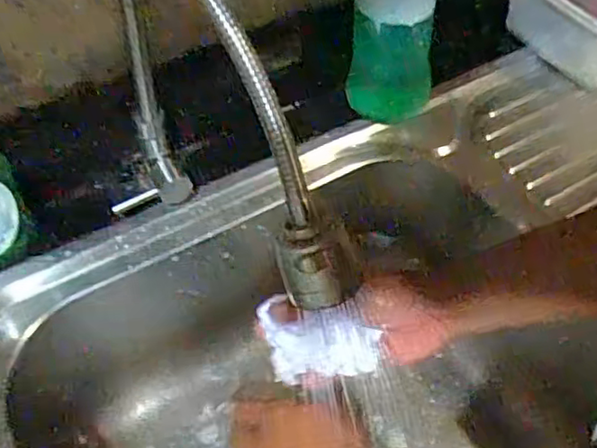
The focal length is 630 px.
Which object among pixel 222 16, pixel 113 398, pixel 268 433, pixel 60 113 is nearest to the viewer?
pixel 222 16

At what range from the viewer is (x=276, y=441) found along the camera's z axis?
0.478 meters

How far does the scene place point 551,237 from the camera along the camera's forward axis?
428 mm

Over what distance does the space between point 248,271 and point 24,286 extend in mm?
213

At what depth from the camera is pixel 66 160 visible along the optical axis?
555mm

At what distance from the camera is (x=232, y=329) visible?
2.222 feet

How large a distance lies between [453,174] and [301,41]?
0.221 meters

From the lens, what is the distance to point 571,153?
64.3cm

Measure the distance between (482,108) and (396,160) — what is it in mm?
126

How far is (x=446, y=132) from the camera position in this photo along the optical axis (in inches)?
25.97

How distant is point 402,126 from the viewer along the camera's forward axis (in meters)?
0.656

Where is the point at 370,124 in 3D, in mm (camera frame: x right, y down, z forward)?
(74, -101, 646)

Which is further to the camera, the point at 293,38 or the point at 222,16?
the point at 293,38

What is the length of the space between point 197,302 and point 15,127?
0.237 meters

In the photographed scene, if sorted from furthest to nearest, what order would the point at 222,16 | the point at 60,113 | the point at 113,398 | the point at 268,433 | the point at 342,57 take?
the point at 342,57, the point at 113,398, the point at 60,113, the point at 268,433, the point at 222,16

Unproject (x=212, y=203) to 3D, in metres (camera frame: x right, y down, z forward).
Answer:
(-0.081, -0.019, 0.588)

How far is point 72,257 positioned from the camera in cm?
54.0

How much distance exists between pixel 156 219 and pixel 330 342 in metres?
0.201

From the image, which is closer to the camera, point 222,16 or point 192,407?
point 222,16

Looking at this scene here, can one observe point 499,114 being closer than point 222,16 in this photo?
No

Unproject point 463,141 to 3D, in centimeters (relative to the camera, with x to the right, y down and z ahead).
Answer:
(16.9, -8.5, 64.9)

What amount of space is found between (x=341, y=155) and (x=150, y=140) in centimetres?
19.6

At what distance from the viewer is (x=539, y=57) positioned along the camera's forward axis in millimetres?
734
